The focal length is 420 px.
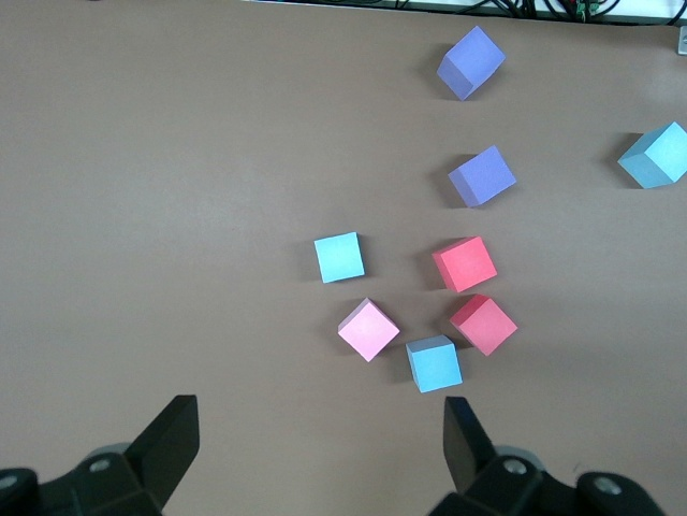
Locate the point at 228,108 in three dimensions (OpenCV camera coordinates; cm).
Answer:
(-18.1, -23.5, 63.0)

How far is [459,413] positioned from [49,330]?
0.713 meters

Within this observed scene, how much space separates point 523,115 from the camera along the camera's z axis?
63.2cm

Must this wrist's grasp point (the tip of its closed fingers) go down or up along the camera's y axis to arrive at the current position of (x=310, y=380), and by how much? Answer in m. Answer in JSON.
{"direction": "down", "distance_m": 0.120}

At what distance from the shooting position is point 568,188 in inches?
25.04

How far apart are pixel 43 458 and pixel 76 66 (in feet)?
1.997

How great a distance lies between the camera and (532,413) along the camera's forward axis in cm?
64.9

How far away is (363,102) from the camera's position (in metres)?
0.630

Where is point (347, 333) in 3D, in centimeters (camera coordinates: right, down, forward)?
(0.0, 10.0, 58.4)

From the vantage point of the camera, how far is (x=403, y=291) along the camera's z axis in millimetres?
642

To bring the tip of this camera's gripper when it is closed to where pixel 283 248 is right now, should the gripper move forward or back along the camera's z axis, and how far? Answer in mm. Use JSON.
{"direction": "forward", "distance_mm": 474}

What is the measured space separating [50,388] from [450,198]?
68.7 cm

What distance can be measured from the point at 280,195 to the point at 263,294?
15.3 cm

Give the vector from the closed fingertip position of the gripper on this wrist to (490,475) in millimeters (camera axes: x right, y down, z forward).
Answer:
(46, -10, -62)

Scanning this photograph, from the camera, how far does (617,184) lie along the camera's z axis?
0.636 meters

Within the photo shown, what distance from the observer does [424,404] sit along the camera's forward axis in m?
0.649

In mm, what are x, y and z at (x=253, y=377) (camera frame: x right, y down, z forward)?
(-144, 179, 645)

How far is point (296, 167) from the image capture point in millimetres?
633

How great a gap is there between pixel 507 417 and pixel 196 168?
24.29 inches

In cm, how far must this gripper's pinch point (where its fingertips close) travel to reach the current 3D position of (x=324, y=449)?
53.8

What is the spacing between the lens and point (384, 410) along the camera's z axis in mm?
648

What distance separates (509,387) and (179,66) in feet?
2.325
